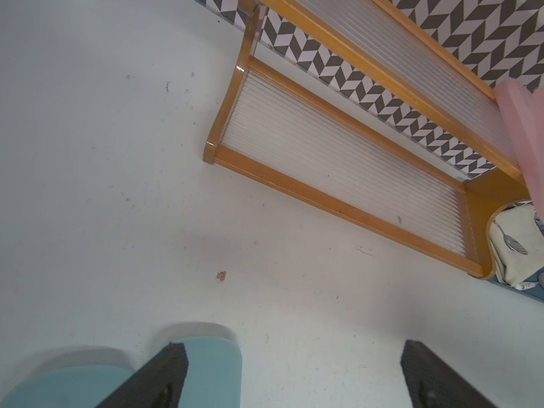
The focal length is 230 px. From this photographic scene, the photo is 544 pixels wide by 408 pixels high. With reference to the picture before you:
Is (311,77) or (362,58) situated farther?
(311,77)

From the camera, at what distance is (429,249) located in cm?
34.5

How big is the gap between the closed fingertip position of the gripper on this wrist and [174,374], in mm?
43

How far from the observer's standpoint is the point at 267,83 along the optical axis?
1.213 ft

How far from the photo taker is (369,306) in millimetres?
295

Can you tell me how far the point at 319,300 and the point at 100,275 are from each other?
226 millimetres

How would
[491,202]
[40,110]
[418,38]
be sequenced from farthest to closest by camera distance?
[491,202]
[418,38]
[40,110]

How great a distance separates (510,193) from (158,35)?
1.988ft

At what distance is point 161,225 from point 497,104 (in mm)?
452

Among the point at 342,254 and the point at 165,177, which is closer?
the point at 165,177

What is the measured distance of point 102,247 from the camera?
215 millimetres

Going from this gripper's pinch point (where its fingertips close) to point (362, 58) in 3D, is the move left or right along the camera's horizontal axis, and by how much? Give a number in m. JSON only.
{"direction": "right", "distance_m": 0.069}

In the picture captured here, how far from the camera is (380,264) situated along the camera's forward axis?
33.1 centimetres

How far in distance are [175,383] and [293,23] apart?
21.9 centimetres

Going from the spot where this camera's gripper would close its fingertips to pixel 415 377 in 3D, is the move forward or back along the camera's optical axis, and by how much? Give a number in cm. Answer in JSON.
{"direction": "back", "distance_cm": 2.1}

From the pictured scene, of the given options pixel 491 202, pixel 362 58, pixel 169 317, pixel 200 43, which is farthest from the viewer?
pixel 491 202

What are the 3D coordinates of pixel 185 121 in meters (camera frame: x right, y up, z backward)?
(-0.109, 0.097, -0.303)

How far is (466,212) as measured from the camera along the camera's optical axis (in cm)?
44.3

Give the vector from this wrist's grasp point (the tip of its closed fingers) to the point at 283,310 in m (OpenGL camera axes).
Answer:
(0.009, -0.057, -0.159)

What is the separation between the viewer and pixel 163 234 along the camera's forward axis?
0.238 metres

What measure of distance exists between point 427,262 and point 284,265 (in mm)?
268

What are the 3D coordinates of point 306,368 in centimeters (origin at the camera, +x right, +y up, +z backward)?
(3.7, -16.6, -23.5)

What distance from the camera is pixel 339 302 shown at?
0.281 meters

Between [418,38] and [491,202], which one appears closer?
[418,38]

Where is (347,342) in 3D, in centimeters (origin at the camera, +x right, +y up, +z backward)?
(9.2, -15.7, -26.3)

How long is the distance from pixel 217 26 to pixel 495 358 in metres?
0.689

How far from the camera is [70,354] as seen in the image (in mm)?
178
